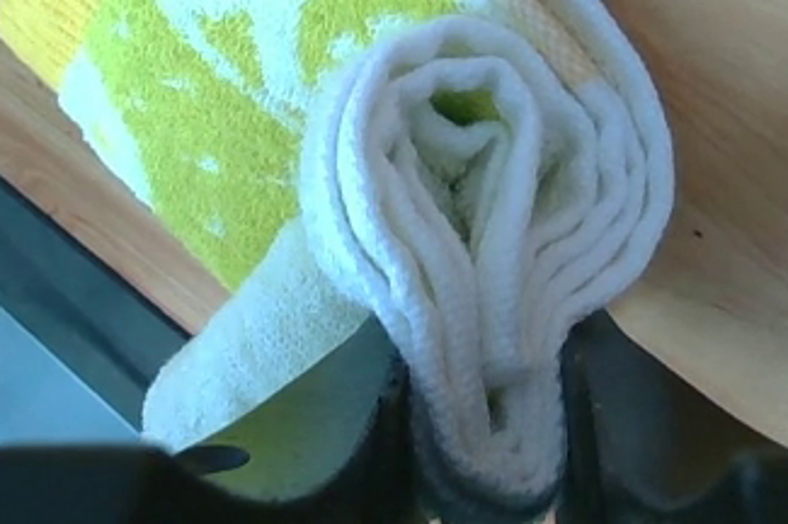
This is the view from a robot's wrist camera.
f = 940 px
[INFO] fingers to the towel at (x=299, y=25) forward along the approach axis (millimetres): 18
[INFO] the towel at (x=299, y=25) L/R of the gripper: left
